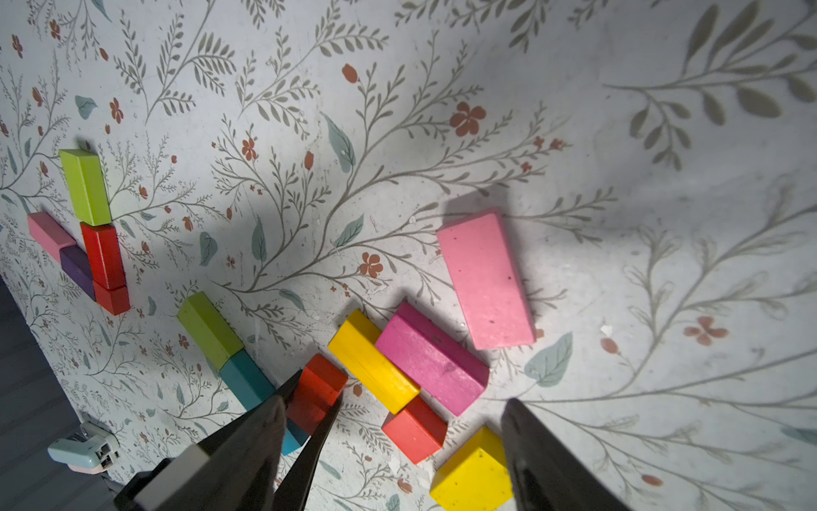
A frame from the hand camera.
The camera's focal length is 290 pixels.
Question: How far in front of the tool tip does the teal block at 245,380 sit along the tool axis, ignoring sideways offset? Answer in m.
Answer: 0.104

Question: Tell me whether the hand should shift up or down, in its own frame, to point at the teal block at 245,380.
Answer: down

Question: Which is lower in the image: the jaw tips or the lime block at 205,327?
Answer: the jaw tips

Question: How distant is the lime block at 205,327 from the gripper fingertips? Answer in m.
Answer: 0.215

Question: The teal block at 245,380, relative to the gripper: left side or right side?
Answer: left

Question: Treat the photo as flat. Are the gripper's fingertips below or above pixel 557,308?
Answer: below

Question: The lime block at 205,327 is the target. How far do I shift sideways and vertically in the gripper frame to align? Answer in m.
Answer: left by 0.160, then down by 0.073

